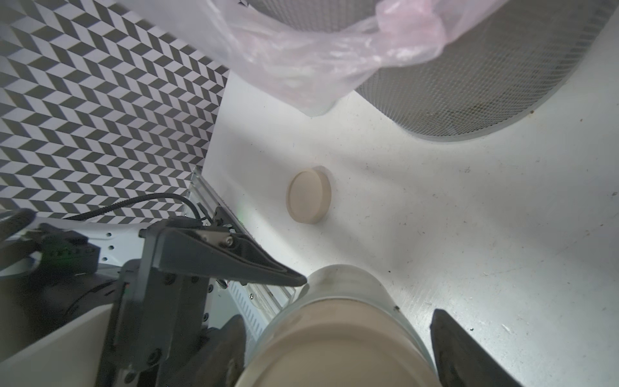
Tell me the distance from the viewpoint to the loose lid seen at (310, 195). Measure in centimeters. 32.6 centimetres
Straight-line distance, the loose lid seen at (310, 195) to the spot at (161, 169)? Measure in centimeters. 50.6 centimetres
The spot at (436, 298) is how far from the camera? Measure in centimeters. 22.3 centimetres
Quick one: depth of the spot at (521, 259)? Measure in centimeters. 18.7 centimetres
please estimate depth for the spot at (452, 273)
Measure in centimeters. 21.6 centimetres
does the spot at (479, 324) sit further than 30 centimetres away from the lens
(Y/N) N
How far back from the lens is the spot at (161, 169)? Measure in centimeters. 58.9 centimetres
